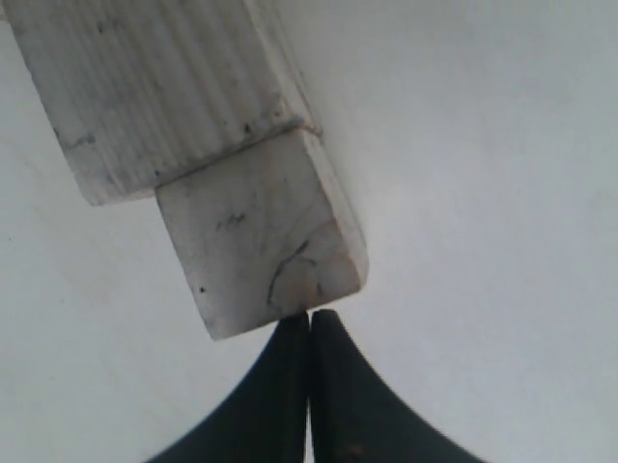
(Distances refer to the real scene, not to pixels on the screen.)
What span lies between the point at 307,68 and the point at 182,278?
3.01 inches

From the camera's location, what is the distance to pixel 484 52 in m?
0.132

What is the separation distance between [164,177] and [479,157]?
0.283 ft

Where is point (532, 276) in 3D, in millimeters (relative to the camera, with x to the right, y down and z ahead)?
(64, 18, 136)

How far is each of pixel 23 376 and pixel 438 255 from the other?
0.484ft

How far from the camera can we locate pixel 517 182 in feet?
0.439

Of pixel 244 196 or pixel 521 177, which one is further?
pixel 521 177

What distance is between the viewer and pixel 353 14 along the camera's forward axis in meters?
0.136

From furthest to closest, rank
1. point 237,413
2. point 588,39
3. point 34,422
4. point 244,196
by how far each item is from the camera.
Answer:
point 34,422, point 588,39, point 244,196, point 237,413

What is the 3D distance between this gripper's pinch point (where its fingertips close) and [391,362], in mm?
37

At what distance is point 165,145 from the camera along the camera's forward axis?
0.318 feet

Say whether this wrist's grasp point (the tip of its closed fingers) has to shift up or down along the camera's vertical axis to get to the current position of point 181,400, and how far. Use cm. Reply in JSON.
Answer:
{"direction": "down", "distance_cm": 2.8}

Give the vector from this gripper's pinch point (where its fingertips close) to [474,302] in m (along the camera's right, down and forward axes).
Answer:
(0.047, -0.008, 0.019)

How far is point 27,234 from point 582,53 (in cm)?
17.8

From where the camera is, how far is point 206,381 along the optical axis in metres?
0.157

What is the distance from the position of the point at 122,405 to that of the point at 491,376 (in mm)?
120

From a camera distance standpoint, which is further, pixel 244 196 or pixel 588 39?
pixel 588 39

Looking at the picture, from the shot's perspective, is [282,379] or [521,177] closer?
[282,379]

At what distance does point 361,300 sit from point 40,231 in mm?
109

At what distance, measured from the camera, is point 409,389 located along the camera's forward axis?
146 mm

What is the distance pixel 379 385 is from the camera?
0.273 feet

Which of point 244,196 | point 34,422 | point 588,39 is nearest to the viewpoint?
point 244,196

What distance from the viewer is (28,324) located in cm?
16.5

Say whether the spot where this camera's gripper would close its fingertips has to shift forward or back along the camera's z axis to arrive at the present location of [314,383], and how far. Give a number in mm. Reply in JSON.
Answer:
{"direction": "back", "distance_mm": 20}

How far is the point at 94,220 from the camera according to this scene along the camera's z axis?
0.514 feet

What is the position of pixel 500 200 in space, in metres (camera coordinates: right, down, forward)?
(0.054, -0.004, 0.135)

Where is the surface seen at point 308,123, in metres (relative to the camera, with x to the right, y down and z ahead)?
(0.000, -0.021, 0.111)
